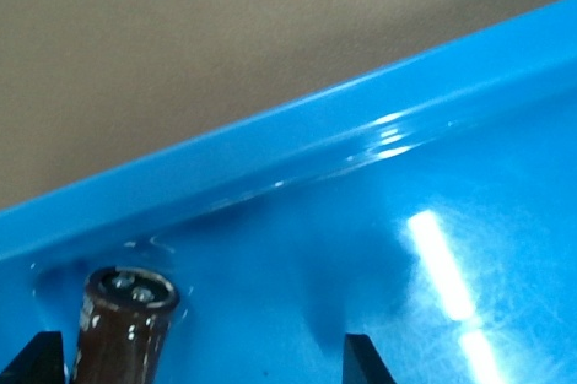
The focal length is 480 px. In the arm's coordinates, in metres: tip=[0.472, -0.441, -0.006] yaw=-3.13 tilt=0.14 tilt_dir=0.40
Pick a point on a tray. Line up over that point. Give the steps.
Tray: pixel (427, 205)
Where the gripper would land: (203, 360)
Gap right in the picture: about 0.072 m
Gap up in the picture: about 0.055 m
Picture right, in the arm's axes = (cos(yaw), sin(yaw)) = (cos(-3.13), sin(-3.13)) = (-1.000, -0.012)
Picture up, in the arm's axes = (-sin(yaw), cos(yaw)) = (0.012, -1.000)
Move = gap right * picture right + gap up * picture up = 0.072 * (-1.000, -0.012) + 0.055 * (0.012, -1.000) = (-0.071, -0.056) m
New position = tip + move = (0.472, -0.441) + (-0.071, -0.056) = (0.401, -0.497) m
Length of the move = sqrt((-0.071)^2 + (-0.056)^2) = 0.090 m
Lined up before moving (within 0.02 m)? 0.090 >= 0.02, so no
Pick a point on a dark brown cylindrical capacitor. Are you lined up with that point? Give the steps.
Dark brown cylindrical capacitor: pixel (129, 303)
Where the gripper would land: (203, 360)
Gap right in the picture: about -0.018 m
Gap up in the picture: about 0.029 m
Picture right, in the arm's axes = (cos(yaw), sin(yaw)) = (cos(-3.13), sin(-3.13)) = (-1.000, -0.012)
Picture up, in the arm's axes = (-sin(yaw), cos(yaw)) = (0.012, -1.000)
Move = gap right * picture right + gap up * picture up = -0.018 * (-1.000, -0.012) + 0.029 * (0.012, -1.000) = (0.018, -0.029) m
New position = tip + move = (0.472, -0.441) + (0.018, -0.029) = (0.490, -0.470) m
Length of the move = sqrt(0.018^2 + (-0.029)^2) = 0.034 m
Lined up (within 0.02 m)? 0.034 >= 0.02, so no
